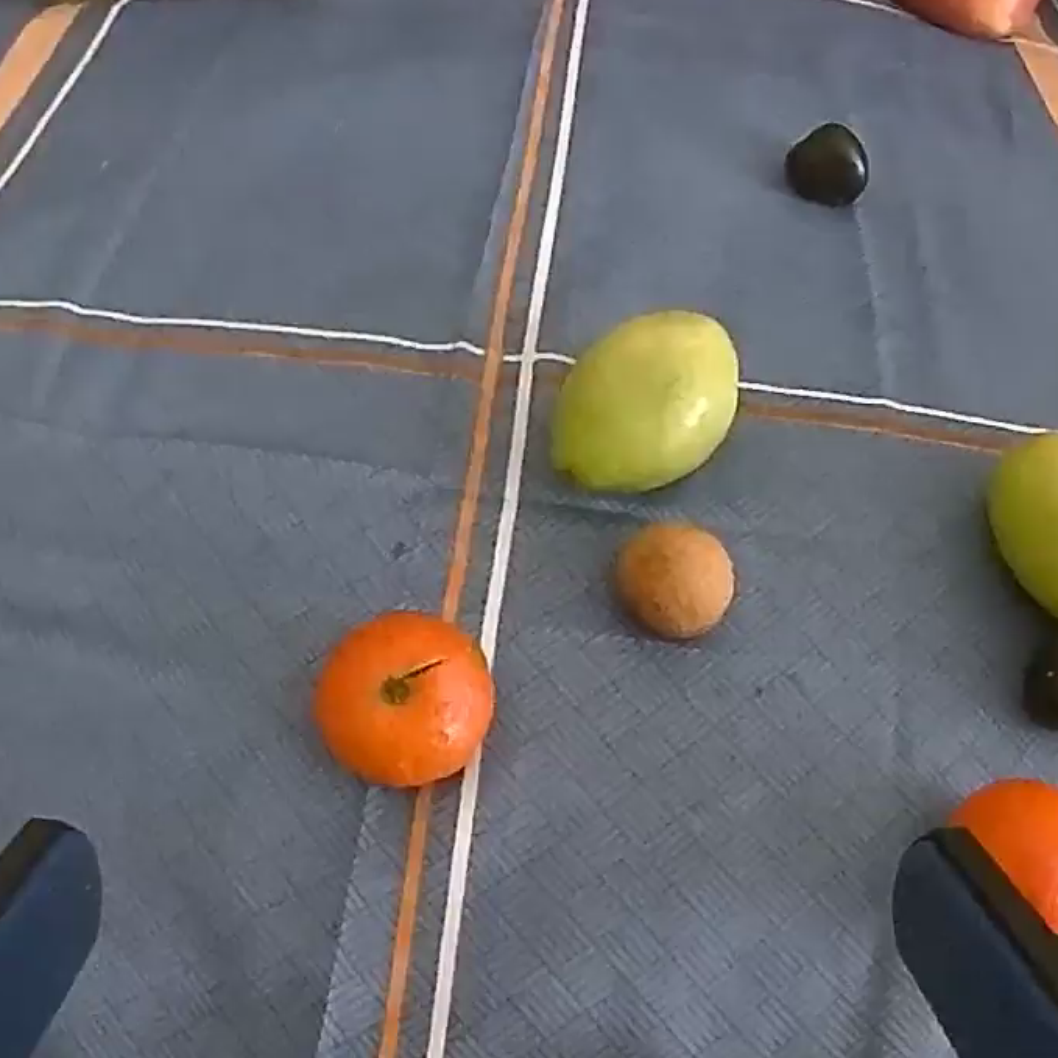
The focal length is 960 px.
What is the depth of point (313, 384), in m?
0.255
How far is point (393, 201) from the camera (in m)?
0.286
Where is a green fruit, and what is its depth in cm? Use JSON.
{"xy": [648, 402], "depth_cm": 21.6}
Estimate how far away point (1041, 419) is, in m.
0.248
